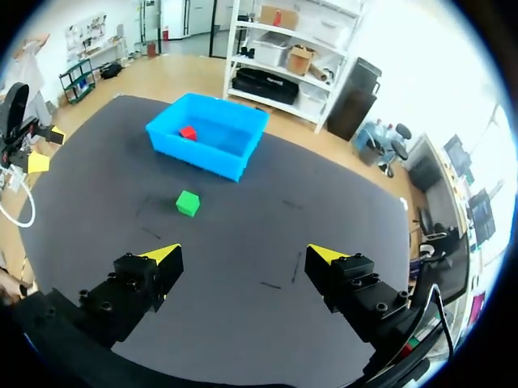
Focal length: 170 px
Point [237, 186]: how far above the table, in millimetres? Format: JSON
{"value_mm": 0}
